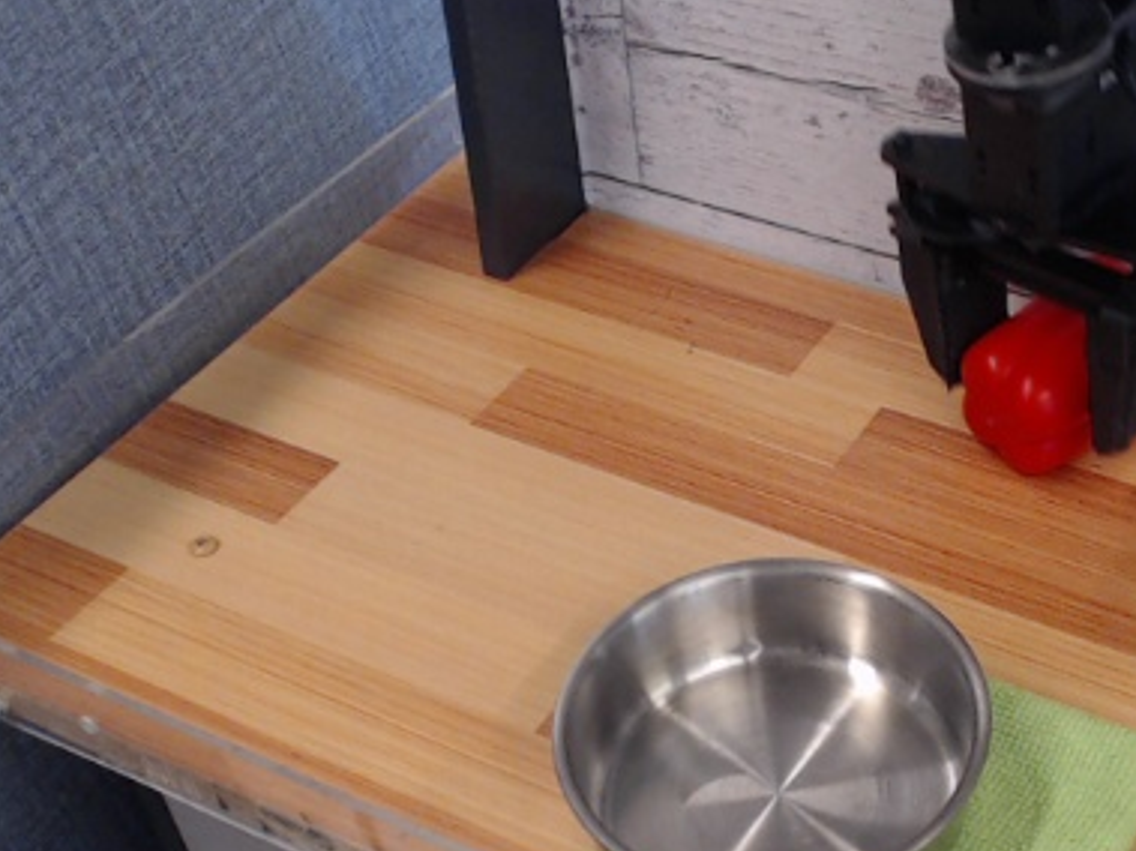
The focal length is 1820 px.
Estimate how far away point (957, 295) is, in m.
0.504
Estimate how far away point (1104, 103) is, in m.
0.443
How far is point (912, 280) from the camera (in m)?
0.500
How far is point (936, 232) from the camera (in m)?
0.489
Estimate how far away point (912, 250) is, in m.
0.491
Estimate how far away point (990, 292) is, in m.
0.515
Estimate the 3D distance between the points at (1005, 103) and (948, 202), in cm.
5.7
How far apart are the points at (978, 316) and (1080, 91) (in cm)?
9.4
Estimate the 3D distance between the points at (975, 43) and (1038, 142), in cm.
2.8
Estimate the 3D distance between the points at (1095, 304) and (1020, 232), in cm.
2.8
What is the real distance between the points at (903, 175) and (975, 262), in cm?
3.1
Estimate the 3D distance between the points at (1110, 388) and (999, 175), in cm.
6.1
